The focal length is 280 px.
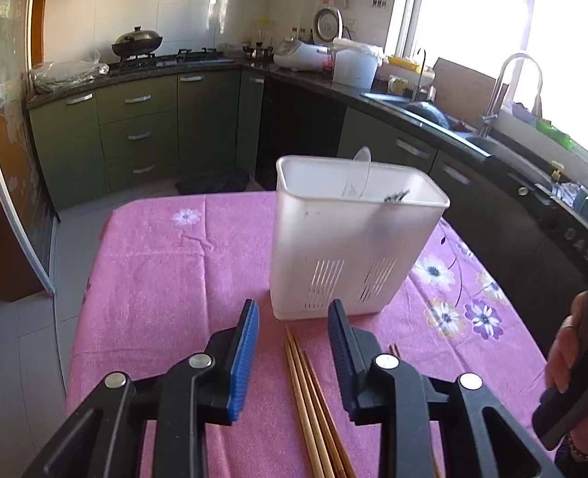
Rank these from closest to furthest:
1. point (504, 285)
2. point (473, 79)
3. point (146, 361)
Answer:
point (146, 361)
point (504, 285)
point (473, 79)

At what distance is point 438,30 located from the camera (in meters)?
1.070

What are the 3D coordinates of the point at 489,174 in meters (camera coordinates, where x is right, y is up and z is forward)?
(0.132, 0.043, 0.154)

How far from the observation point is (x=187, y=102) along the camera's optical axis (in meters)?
1.413

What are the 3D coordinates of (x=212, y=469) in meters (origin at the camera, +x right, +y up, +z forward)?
(-0.065, -0.186, 0.164)

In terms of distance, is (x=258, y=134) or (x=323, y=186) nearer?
(x=323, y=186)

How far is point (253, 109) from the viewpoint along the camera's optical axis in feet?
4.945

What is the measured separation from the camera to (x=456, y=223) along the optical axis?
0.749 metres

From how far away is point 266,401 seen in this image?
0.222 m

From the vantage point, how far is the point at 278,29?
1693 mm

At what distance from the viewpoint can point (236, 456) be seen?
0.178 m

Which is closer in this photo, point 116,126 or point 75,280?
point 75,280

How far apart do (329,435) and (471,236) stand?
0.739 m

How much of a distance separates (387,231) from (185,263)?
0.243 metres

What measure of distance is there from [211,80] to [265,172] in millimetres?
651

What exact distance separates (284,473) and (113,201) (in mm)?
1804

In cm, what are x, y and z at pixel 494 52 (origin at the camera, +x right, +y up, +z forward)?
(98.2, 91.2, 88.4)

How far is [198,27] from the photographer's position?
60.32 inches

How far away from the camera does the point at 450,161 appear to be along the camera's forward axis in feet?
2.310

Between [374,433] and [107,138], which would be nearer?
[374,433]

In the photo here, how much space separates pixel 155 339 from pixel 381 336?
0.241 meters

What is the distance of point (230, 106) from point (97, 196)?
1004 mm

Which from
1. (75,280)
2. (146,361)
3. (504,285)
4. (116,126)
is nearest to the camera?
(146,361)
